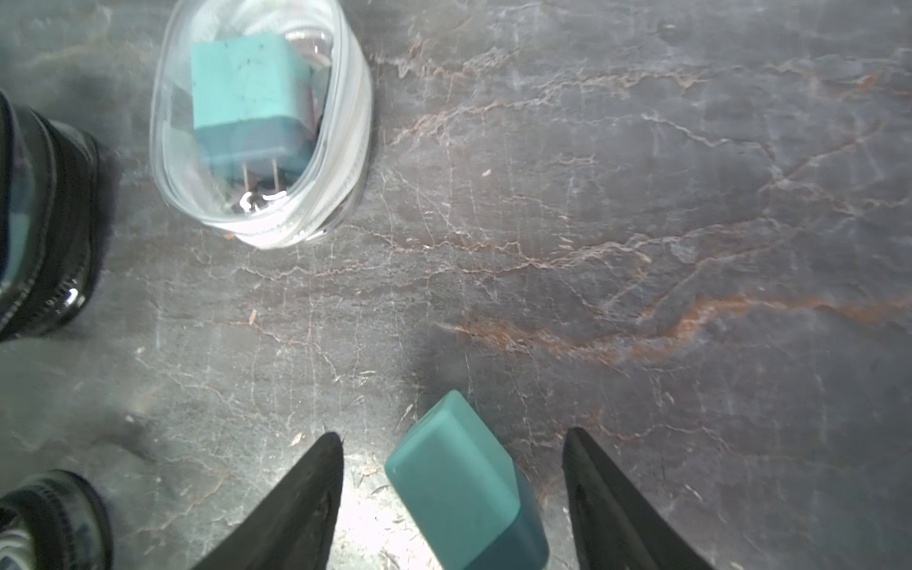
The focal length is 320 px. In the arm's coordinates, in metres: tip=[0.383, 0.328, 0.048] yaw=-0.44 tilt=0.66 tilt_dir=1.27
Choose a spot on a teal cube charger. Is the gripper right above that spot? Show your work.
Teal cube charger: at (254, 127)
Going straight down, the gripper lands at: (459, 427)
Gap right in the image ≈ -0.076 m
Gap up in the image ≈ 0.106 m
Image right, in the arm's axes = (cos(yaw), sin(yaw)) = (cos(-0.44), sin(-0.44)) = (0.905, -0.426)
Image up, in the arm's axes = (-sin(yaw), cos(yaw)) = (0.426, 0.905)
Move = gap right · image right + gap up · image up = -0.076 · (0.905, -0.426) + 0.106 · (0.426, 0.905) = (-0.024, 0.128) m
Goal = tip + move = (0.383, 0.328) + (-0.024, 0.128) = (0.359, 0.456) m
Distance to move = √((-0.024)² + 0.128²) = 0.130 m
Lined up (within 0.02 m)? 0.130 ≥ 0.02, so no
